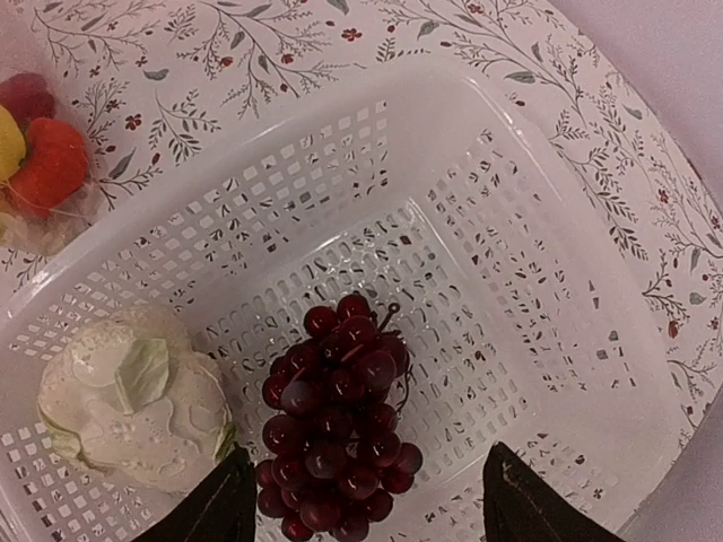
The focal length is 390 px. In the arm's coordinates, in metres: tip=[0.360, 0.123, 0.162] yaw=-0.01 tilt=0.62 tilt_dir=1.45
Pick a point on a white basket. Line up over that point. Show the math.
White basket: pixel (410, 192)
Where the gripper would land: (353, 405)
Gap right in the image ≈ 0.044 m
Gap up in the image ≈ 0.130 m
Image right, in the arm's axes = (cos(yaw), sin(yaw)) = (cos(-0.01), sin(-0.01)) = (1.000, -0.010)
Image up, in the arm's axes = (-sin(yaw), cos(yaw)) = (0.010, 1.000)
Move = gap right · image right + gap up · image up = 0.044 · (1.000, -0.010) + 0.130 · (0.010, 1.000) = (0.045, 0.130) m
New position = tip + move = (0.360, 0.123) + (0.045, 0.130) = (0.405, 0.253) m
Length of the move = √(0.045² + 0.130²) = 0.138 m
Already lined up (within 0.02 m)? 0.138 ≥ 0.02, so no
